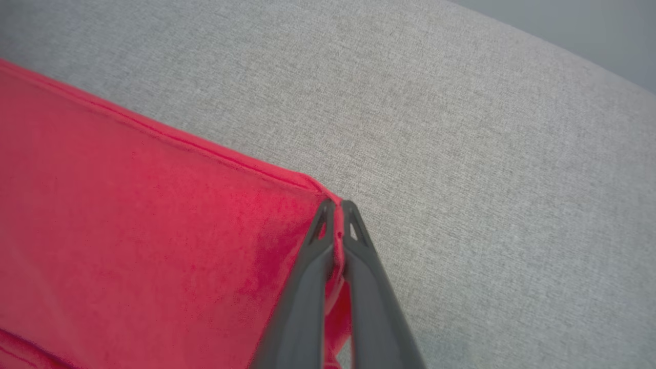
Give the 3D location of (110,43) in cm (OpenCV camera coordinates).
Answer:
(-15.1, -9.8, 16.9)

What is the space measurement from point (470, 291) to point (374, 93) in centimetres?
13.5

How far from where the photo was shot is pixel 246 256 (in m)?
0.13

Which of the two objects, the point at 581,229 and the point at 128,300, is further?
the point at 581,229

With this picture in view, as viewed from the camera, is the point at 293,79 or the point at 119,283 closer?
the point at 119,283

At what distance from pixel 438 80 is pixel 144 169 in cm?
19.6

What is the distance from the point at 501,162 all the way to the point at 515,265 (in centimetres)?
6.4

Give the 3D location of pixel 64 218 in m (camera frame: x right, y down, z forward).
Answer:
(-0.144, 0.019, 0.133)

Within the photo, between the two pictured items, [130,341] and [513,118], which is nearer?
[130,341]

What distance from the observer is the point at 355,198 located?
150 millimetres

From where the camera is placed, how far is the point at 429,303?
0.14 meters

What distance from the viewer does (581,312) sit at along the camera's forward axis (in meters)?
0.14

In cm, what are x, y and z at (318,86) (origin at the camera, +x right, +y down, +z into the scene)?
(-0.6, -6.4, 16.8)

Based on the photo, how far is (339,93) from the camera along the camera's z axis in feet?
0.55

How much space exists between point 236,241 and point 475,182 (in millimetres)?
147

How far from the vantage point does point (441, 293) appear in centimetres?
14.1

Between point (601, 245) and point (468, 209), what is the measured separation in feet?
0.31

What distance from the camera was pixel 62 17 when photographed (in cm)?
17.4

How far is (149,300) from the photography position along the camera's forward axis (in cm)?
12.6

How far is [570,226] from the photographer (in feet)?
0.51

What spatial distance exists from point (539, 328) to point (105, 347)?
237 mm
